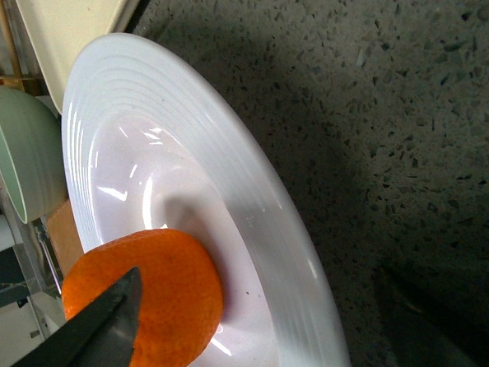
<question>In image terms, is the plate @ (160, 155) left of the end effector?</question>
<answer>yes</answer>
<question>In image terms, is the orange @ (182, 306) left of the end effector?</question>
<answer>yes</answer>
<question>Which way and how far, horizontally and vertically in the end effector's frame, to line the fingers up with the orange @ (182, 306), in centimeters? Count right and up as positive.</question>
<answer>[-2.6, -3.5]</answer>
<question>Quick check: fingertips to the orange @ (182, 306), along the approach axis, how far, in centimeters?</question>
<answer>1.9</answer>
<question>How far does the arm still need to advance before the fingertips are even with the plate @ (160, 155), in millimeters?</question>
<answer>76</answer>
